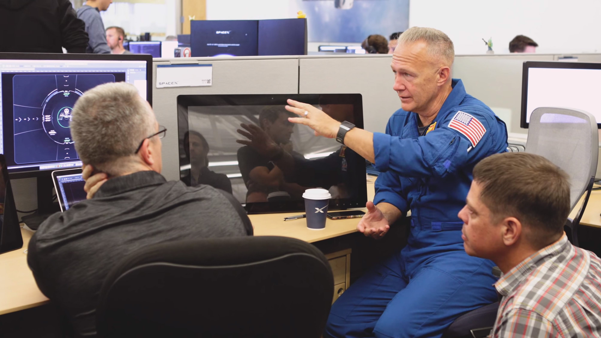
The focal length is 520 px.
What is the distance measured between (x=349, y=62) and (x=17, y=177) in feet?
4.29

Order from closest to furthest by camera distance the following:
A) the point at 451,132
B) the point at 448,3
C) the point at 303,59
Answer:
the point at 451,132, the point at 303,59, the point at 448,3

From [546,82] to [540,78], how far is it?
3 cm

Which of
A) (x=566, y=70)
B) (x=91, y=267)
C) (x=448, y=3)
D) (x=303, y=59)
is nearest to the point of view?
(x=91, y=267)

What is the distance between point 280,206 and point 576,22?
15.4 feet

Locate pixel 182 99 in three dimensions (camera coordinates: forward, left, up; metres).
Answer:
(1.66, 0.38, 0.22)

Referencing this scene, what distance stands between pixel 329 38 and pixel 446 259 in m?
6.27

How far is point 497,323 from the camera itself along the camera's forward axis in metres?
1.04

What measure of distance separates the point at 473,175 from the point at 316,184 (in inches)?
25.6

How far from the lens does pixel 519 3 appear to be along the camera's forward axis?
18.1ft

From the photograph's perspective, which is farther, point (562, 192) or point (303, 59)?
point (303, 59)

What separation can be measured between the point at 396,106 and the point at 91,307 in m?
1.71

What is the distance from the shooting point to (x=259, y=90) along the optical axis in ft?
6.51

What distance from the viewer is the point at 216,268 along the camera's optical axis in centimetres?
77

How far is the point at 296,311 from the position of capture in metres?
0.87

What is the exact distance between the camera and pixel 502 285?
1.10 m

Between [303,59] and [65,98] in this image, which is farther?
[303,59]

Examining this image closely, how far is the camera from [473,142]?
60.0 inches

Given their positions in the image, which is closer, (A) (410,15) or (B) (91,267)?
(B) (91,267)

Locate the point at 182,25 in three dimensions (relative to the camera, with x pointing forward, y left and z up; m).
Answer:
(8.58, 1.96, 2.38)

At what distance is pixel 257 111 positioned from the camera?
170 cm

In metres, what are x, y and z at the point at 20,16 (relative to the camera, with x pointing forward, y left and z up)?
(2.44, 1.32, 0.72)

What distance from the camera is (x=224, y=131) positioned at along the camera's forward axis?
1.68 metres
